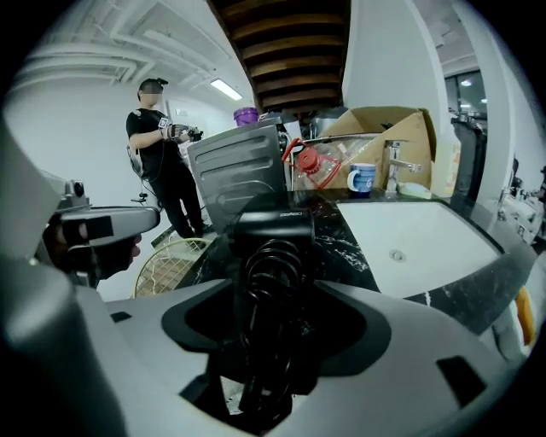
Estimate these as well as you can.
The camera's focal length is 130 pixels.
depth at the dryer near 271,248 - 11.6 cm
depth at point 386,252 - 16.2 cm
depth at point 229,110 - 291.3 cm
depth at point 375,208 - 28.4 cm
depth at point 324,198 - 37.7 cm
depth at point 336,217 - 27.5 cm
